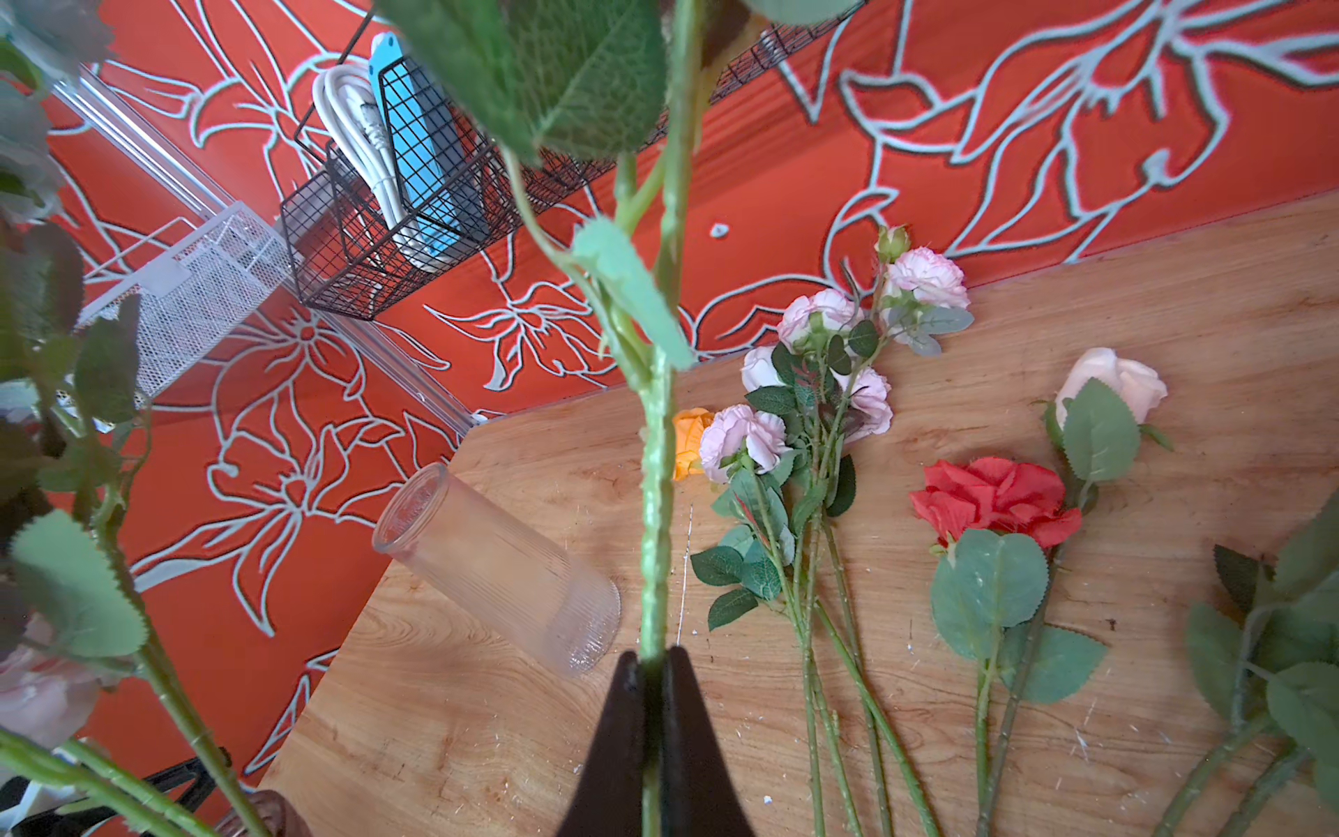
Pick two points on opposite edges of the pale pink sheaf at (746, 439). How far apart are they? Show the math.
Physical size ~ 7.4 cm
Edges: (699, 452), (785, 430)
Size in pixels = sqrt((785 - 699)**2 + (452 - 430)**2) = 89 px
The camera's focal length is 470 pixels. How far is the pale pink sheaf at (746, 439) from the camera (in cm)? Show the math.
Distance from the camera = focal length * physical size / size in pixels = 470 * 7.4 / 89 = 39.1 cm
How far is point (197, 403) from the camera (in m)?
0.62
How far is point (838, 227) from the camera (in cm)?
44.8
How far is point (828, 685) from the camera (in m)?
0.30
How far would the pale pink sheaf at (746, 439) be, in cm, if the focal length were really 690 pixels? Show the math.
Distance from the camera = focal length * physical size / size in pixels = 690 * 7.4 / 89 = 57.4 cm
